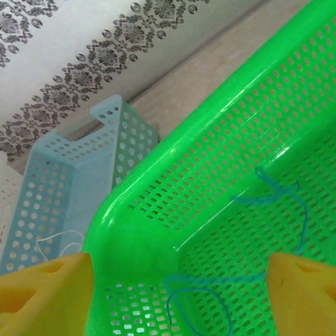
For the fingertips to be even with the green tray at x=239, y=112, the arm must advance 17.8 centimetres.
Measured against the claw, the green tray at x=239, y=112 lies right.
